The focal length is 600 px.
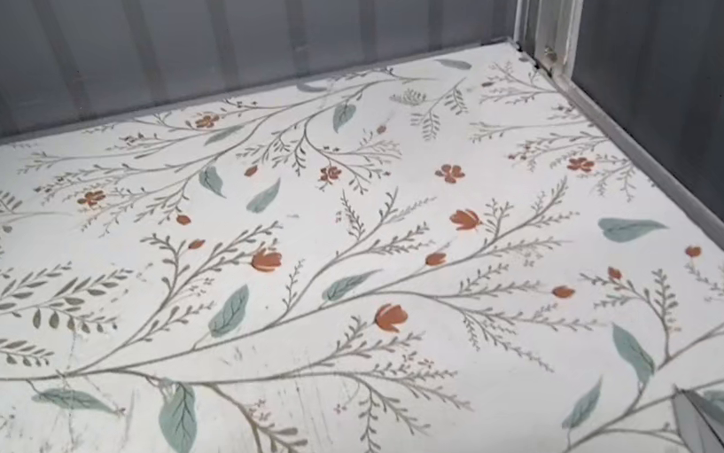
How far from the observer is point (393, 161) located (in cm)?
36.1

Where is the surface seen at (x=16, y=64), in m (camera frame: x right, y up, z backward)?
(-0.247, 0.107, -0.433)

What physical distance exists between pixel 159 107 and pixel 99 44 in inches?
2.23

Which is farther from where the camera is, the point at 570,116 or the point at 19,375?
the point at 570,116

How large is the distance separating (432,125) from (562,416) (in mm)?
209

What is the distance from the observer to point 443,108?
1.320 ft

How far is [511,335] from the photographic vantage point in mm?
257

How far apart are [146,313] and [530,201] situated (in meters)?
0.20

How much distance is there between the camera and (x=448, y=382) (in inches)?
9.55

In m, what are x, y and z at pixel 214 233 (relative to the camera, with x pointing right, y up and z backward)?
(-0.080, -0.004, -0.325)

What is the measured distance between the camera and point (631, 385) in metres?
0.23

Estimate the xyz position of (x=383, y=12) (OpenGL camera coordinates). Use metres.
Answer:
(0.016, 0.156, -0.475)

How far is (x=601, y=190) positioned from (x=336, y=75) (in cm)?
21.3

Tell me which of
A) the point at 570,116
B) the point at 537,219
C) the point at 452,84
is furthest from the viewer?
the point at 452,84

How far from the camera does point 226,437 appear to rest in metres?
0.23

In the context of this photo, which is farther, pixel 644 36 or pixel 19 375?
pixel 644 36

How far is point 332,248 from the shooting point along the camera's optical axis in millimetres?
308

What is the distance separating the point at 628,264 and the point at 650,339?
0.141 feet

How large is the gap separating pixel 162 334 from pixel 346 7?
0.29m

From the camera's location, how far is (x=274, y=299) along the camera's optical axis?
28.5 cm

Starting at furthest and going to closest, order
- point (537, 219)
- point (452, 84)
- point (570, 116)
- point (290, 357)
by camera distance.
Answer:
point (452, 84)
point (570, 116)
point (537, 219)
point (290, 357)

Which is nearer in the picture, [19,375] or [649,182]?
[19,375]

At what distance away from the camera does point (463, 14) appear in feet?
1.61
